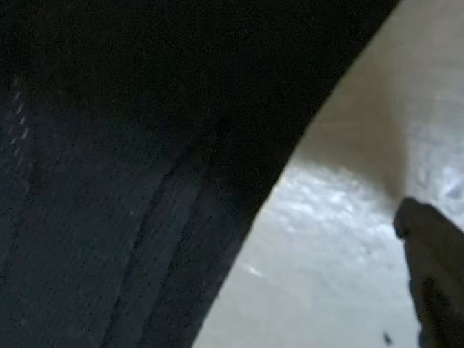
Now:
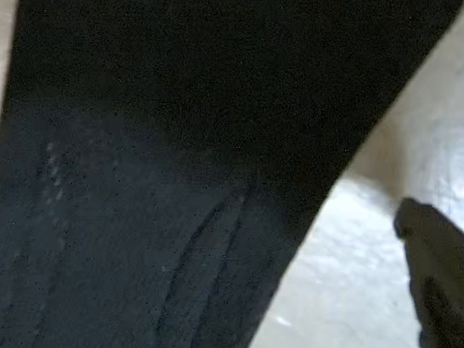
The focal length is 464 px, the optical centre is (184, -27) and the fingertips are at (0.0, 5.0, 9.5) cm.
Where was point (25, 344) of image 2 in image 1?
out of view
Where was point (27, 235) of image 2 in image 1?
out of view
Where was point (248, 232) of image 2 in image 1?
[219, 175]
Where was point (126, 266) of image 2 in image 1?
[93, 210]
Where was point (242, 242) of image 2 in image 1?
[214, 185]
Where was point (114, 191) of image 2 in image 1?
[82, 132]
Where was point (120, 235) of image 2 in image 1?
[89, 177]
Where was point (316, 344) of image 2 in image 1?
[287, 295]
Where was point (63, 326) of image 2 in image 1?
[27, 275]
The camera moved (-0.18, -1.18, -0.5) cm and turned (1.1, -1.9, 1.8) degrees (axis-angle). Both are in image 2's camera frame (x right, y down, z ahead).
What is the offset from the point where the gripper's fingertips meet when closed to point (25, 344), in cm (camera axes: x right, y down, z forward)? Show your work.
Match in image 1: out of view, so can't triangulate
Estimated depth ≈ 12.0 cm
Right of the camera ≈ -4.1 cm
Down from the camera ≈ 9.0 cm
Offset = (right, down, depth) - fingertips = (-4.1, 9.0, 12.0) - (0.0, 5.0, 9.5) = (-4.1, 4.0, 2.5) cm
Between the fingers? no
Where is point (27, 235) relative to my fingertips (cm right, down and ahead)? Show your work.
Match in image 1: out of view, so can't triangulate
Estimated depth ≈ 11.3 cm
Right of the camera ≈ -3.8 cm
Down from the camera ≈ 6.0 cm
Offset = (right, down, depth) - fingertips = (-3.8, 6.0, 11.3) - (0.0, 5.0, 9.5) = (-3.8, 1.0, 1.8) cm
Between the fingers? maybe
